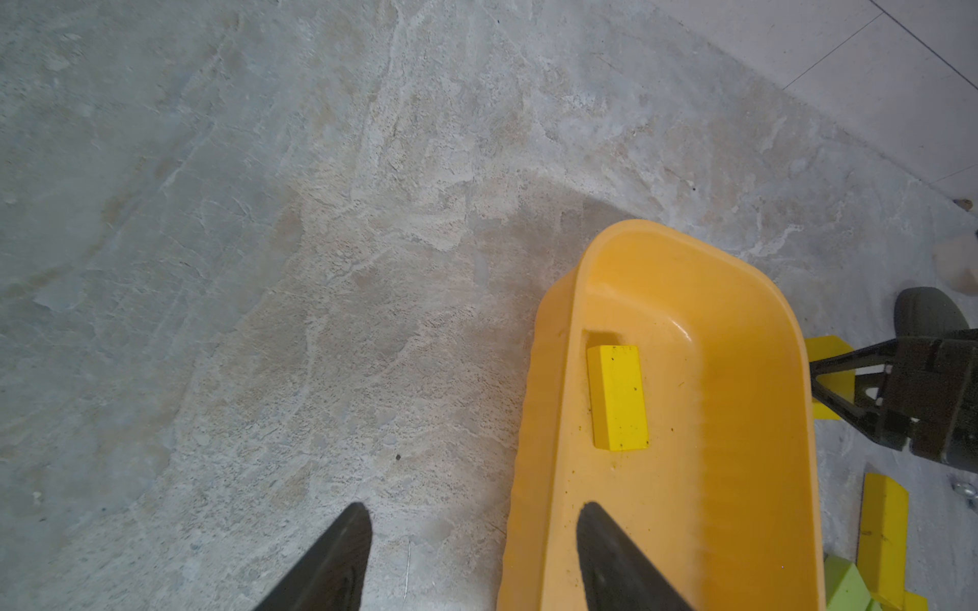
how far is the hand from the orange-yellow tub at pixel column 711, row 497 at the finger tips 20.7 centimetres
Along the approach direction, how far is the yellow building block at pixel column 616, row 395 past the fingertips? 10.4 centimetres
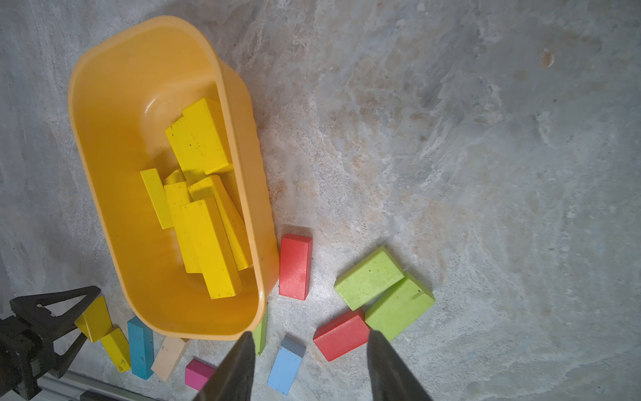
how far is the hand from the red block at pixel column 344, row 335 at the finger tips 15.3 centimetres
Along the approach direction, how far is the yellow block at pixel column 203, row 220 past the fingertips? 11.7 centimetres
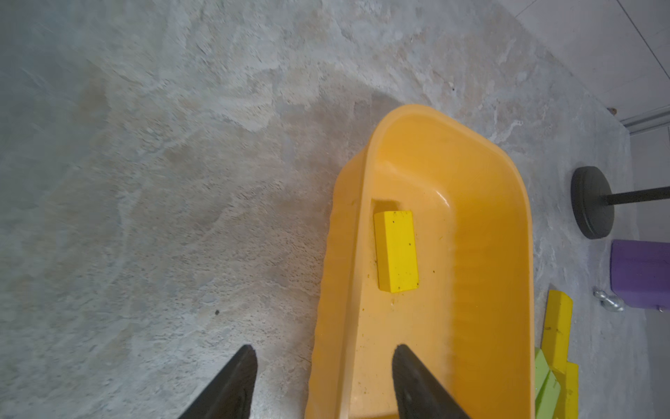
how far is the hand from the orange-yellow tub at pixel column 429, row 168 at the finger tips 17.5 centimetres
Along the approach direction, how far is the matte yellow block at pixel column 564, row 405 past the fingertips? 8.7 centimetres
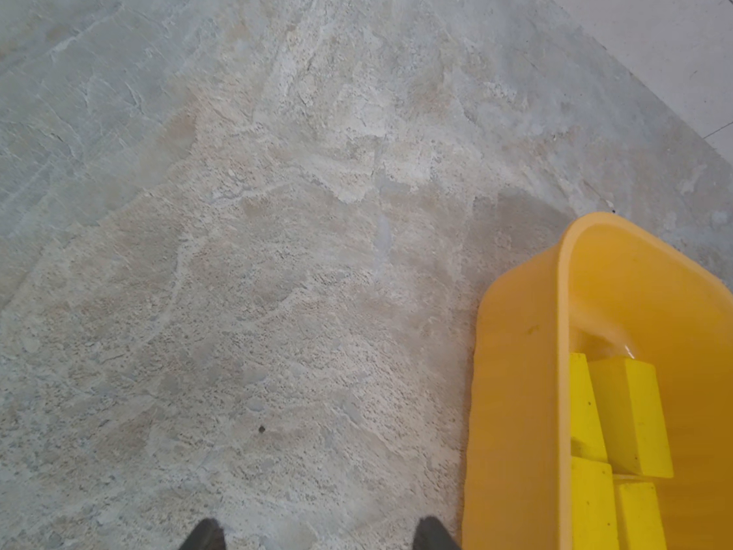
how far is the hand from the orange-yellow tub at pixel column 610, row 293 at the finger tips 23.9 centimetres
Along the approach direction, how far is the matte yellow block at pixel column 584, row 416 past the fingertips? 11.4 centimetres
